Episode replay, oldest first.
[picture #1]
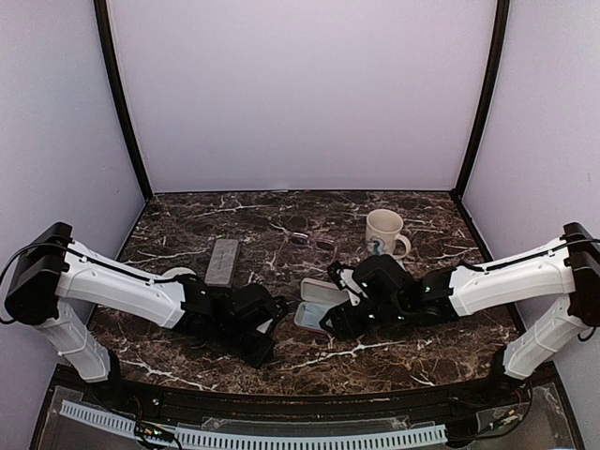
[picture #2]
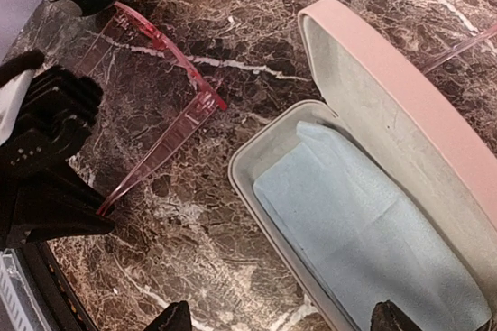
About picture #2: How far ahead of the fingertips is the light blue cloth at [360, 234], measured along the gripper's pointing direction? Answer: Approx. 6.0 centimeters
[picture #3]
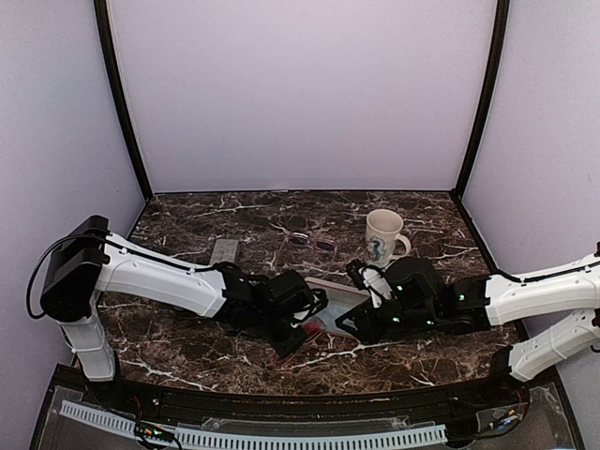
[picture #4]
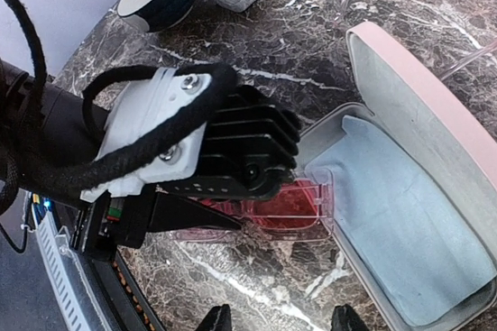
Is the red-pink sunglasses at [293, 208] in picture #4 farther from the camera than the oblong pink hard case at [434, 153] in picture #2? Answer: Yes
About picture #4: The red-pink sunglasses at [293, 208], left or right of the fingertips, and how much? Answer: 0.8 centimeters right
